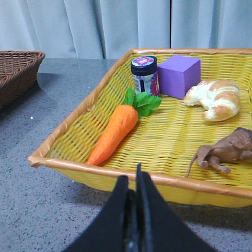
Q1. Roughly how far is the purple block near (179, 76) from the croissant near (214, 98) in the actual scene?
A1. As the crow flies, the purple block near (179, 76) to the croissant near (214, 98) is 82 millimetres.

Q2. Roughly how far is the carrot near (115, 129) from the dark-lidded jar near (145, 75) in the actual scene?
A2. As the crow flies, the carrot near (115, 129) to the dark-lidded jar near (145, 75) is 132 millimetres.

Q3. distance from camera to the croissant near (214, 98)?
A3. The camera sees the croissant near (214, 98) at a depth of 438 millimetres.

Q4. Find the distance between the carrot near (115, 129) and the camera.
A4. As far as I can tell, the carrot near (115, 129) is 390 millimetres from the camera.

